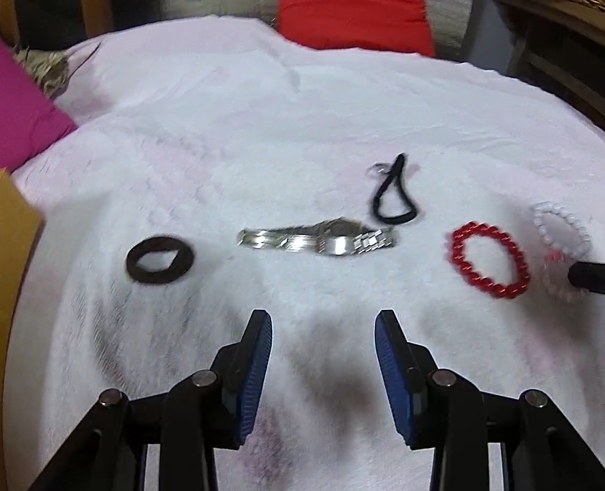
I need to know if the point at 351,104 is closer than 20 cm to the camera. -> No.
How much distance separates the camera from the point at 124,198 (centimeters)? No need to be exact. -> Roughly 24 cm.
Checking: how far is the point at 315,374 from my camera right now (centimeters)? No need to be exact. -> Roughly 15 cm.
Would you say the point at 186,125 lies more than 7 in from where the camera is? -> Yes.
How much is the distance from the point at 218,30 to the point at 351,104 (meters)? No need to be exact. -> Roughly 0.33 m.
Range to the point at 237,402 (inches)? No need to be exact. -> Roughly 3 in.
